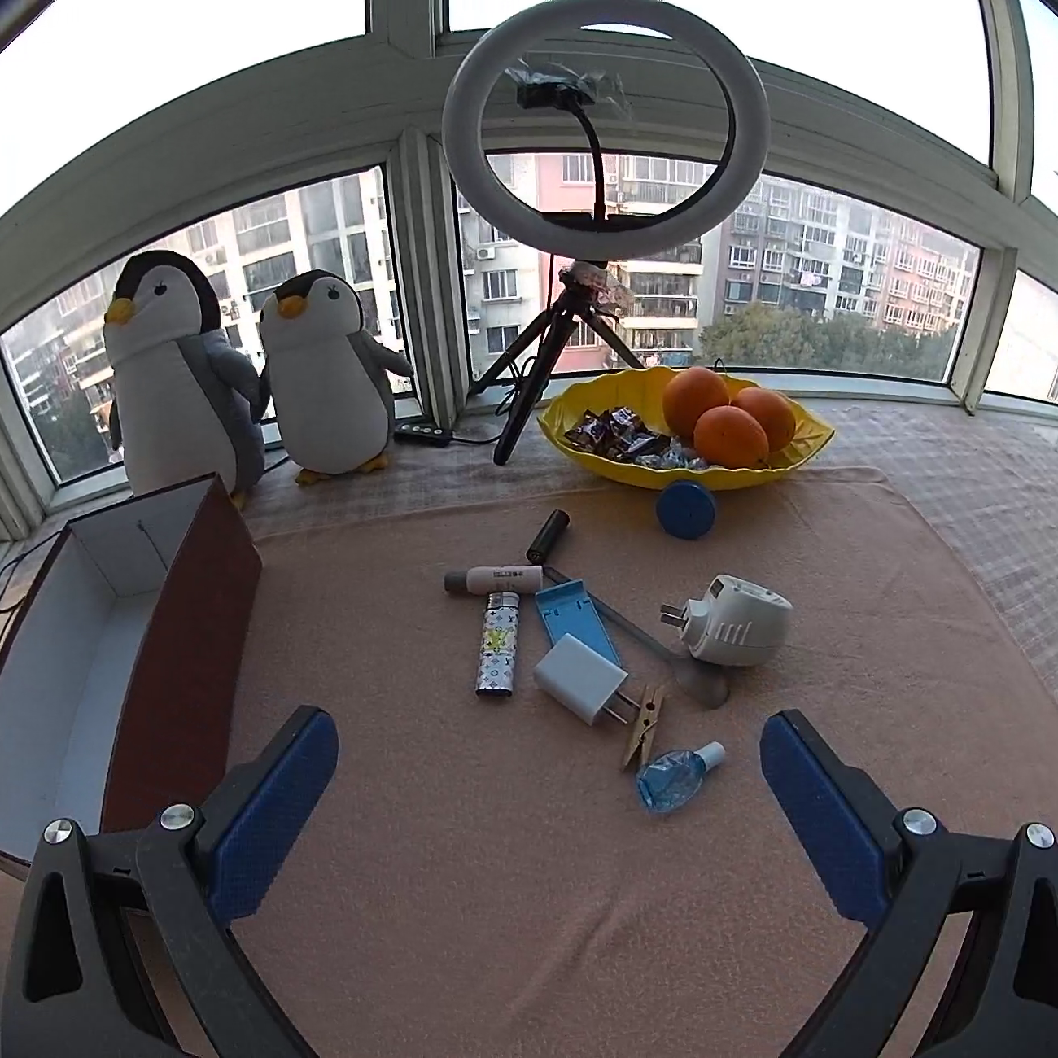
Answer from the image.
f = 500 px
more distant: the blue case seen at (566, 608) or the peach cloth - The blue case.
